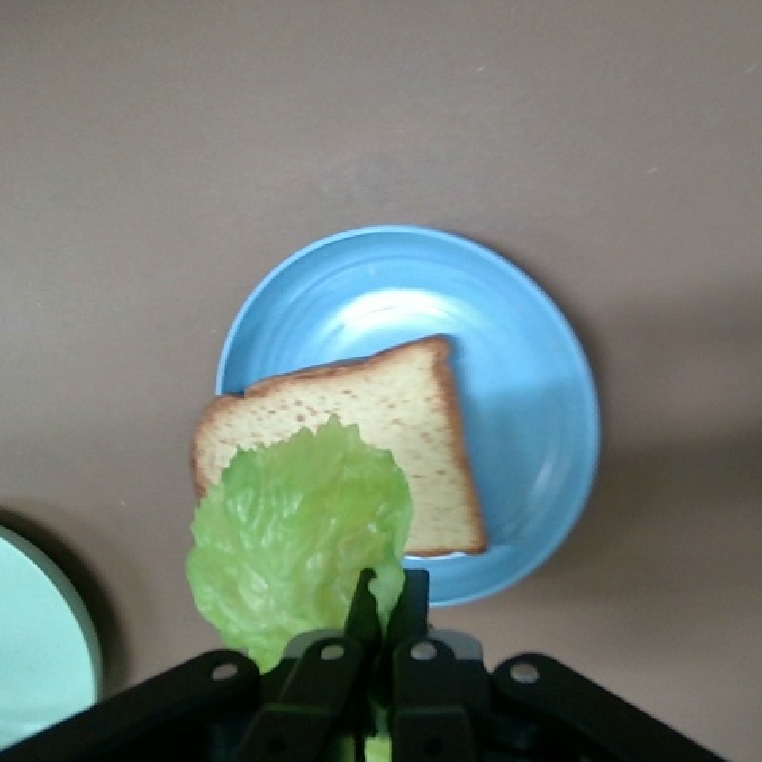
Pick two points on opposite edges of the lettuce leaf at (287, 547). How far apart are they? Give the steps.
Physical size: about 6.3 cm
Edges: (190, 584), (410, 501)
Size in the image = sqrt((410 - 190)^2 + (584 - 501)^2) = 235 px
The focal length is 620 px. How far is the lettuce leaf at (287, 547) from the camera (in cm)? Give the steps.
Distance from the camera = focal length * physical size / size in the image = 620 * 6.3 / 235 = 16.6 cm
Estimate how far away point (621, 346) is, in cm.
30.6
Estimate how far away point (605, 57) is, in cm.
28.0
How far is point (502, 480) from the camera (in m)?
0.327
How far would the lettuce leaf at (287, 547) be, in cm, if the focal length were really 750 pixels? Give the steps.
Distance from the camera = focal length * physical size / size in the image = 750 * 6.3 / 235 = 20.1 cm
